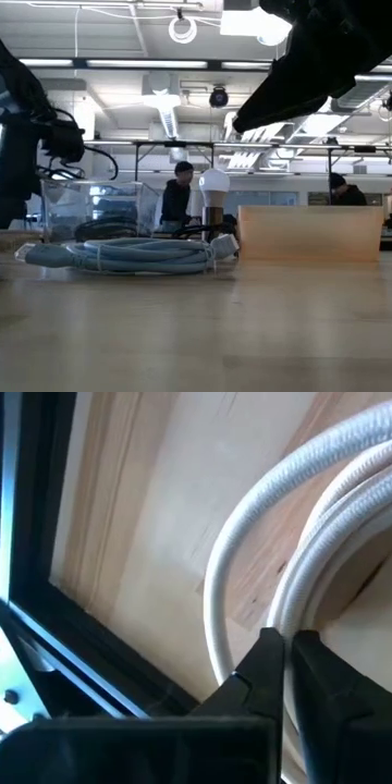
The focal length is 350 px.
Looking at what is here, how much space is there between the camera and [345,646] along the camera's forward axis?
3.91 inches

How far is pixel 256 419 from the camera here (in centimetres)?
8.6

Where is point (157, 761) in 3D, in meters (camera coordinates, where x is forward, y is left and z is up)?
(0.036, 0.004, -0.017)

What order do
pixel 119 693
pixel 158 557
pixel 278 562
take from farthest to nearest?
pixel 119 693
pixel 158 557
pixel 278 562

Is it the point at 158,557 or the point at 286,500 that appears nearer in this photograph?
the point at 286,500

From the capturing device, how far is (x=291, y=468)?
3.11 inches

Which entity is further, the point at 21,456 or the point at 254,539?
the point at 21,456

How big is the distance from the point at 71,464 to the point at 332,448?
3.48 inches

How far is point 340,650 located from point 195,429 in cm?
7.5

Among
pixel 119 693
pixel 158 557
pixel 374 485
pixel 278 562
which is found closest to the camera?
pixel 374 485

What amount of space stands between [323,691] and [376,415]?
0.189ft

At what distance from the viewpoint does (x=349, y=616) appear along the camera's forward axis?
9.6cm

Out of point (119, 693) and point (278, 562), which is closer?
point (278, 562)

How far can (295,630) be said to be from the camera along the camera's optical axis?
0.328 ft

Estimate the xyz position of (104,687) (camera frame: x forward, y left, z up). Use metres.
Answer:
(0.149, 0.036, -0.040)

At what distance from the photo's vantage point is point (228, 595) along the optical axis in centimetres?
11.3

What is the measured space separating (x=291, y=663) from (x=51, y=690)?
12.8 centimetres

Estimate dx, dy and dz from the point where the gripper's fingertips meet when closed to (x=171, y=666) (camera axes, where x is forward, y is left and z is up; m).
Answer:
(0.036, 0.037, -0.011)

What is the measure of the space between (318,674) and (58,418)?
0.112m

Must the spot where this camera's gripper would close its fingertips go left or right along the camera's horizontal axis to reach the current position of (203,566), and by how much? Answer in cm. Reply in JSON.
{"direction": "left", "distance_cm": 2.6}

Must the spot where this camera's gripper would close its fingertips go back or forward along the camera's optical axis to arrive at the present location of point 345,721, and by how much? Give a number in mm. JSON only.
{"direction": "back", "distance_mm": 51}

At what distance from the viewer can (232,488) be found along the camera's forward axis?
9.7 cm

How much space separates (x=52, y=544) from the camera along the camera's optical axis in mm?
149

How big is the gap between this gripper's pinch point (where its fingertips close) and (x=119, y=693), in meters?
0.074

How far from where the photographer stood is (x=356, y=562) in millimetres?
90

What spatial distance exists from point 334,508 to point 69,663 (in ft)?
0.397

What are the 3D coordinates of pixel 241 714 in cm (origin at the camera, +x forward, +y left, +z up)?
(5.9, -0.8, -2.2)
